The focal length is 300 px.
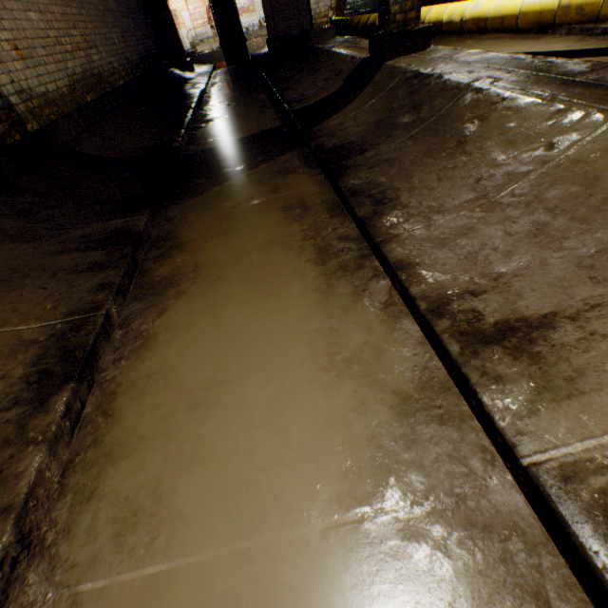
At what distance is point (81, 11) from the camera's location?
221 inches

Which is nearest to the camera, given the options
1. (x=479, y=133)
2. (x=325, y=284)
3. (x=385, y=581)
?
(x=385, y=581)

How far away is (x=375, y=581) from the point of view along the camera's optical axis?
0.85 metres

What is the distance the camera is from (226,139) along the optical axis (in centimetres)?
454

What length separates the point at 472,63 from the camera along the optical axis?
2990mm

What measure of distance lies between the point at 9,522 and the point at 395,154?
3.04m

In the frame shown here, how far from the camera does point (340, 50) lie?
564 centimetres

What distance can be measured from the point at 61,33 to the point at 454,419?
737 cm

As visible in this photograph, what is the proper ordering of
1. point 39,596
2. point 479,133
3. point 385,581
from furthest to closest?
point 479,133 → point 39,596 → point 385,581

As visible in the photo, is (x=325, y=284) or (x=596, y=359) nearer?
(x=596, y=359)

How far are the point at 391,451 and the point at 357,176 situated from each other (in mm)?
2074

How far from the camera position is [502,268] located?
1.40 m

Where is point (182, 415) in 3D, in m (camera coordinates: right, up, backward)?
(-0.54, -0.49, -1.34)

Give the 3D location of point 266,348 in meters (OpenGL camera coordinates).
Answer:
(-0.19, -0.22, -1.53)

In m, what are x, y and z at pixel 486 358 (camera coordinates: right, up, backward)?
(0.68, -0.20, -1.13)

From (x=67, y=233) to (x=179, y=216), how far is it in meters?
0.90

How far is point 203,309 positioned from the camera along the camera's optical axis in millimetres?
1835

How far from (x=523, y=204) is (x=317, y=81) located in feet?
16.9

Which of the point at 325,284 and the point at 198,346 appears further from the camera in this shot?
the point at 325,284

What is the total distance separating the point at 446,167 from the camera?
2123 millimetres

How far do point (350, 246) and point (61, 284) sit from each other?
1.97 meters

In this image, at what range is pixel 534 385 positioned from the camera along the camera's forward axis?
102cm

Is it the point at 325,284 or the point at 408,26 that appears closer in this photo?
the point at 325,284
